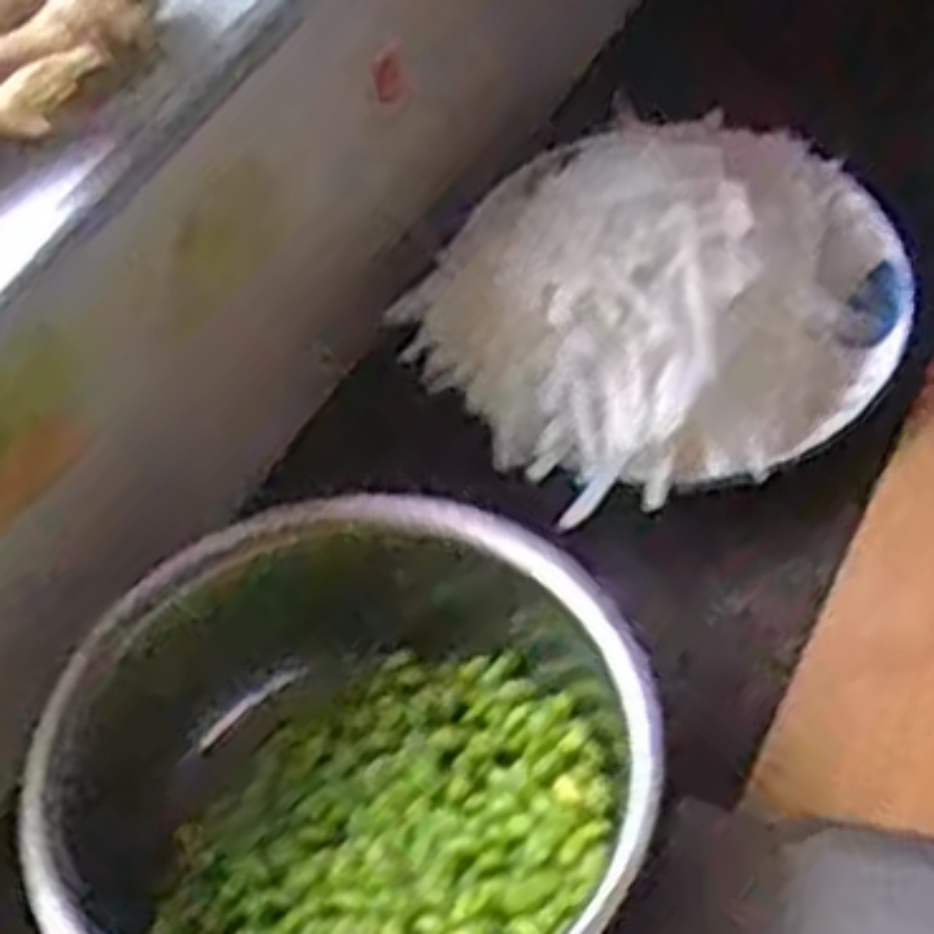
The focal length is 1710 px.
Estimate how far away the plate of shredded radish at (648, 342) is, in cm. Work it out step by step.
Edge pixels: (493, 467), (847, 171)
Actual size ≈ 16.9 cm
Size in pixels = sqrt((847 - 493)^2 + (467 - 171)^2) = 461 px
Distance = focal length * actual size / size in pixels = 1710 * 16.9 / 461 = 62.7 cm
